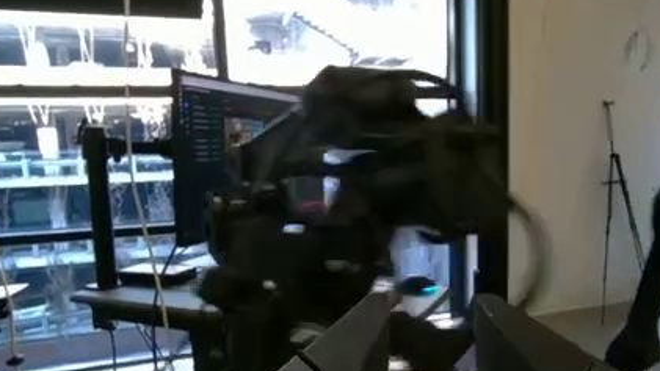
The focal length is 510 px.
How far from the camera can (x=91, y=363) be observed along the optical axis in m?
3.208

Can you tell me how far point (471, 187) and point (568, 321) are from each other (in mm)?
3670

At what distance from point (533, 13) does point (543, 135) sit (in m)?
0.769

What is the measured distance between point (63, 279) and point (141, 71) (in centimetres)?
136.3

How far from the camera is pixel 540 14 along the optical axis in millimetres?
3129

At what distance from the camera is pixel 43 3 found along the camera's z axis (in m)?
2.959

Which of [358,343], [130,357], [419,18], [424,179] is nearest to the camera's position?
[358,343]

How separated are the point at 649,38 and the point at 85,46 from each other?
3.494 metres

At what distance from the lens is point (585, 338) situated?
3.145m

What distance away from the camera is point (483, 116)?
653mm

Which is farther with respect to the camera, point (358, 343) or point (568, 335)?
point (568, 335)

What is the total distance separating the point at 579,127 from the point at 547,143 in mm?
242

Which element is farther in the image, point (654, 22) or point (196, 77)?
point (654, 22)

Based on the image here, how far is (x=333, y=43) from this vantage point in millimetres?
3512

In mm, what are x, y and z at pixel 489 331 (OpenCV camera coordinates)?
(29, 26, 87)

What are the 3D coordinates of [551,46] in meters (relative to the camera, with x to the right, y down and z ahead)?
(1.411, -0.889, 3.172)

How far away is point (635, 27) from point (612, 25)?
16.5 cm

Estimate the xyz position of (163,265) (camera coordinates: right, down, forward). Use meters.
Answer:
(-0.421, 0.207, 1.334)

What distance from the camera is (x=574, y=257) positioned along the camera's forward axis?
11.332 ft

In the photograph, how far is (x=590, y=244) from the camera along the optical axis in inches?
135.50

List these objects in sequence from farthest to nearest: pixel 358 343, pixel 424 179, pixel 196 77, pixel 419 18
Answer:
pixel 419 18, pixel 196 77, pixel 424 179, pixel 358 343

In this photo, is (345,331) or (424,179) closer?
(345,331)

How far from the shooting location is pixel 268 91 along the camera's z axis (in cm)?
135.1
